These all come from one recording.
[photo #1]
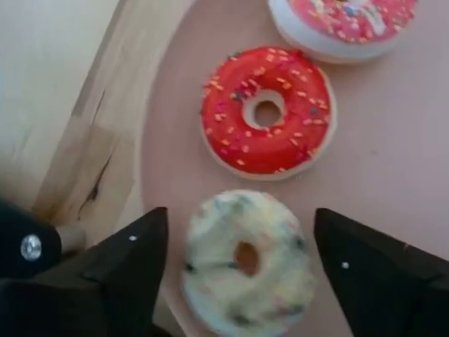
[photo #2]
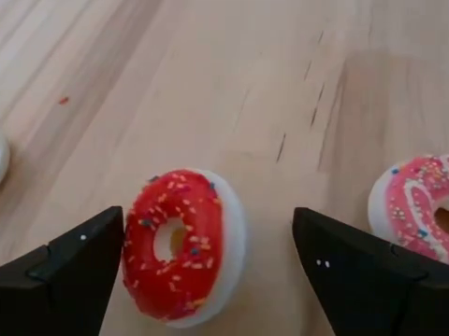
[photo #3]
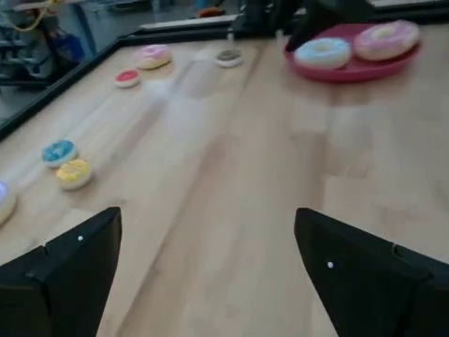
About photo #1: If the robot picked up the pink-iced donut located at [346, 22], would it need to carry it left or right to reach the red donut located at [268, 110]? left
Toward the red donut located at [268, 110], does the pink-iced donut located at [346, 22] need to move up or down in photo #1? down
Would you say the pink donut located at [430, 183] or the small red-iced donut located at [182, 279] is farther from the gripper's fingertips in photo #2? the pink donut
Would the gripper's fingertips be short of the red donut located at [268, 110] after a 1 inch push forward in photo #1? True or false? false
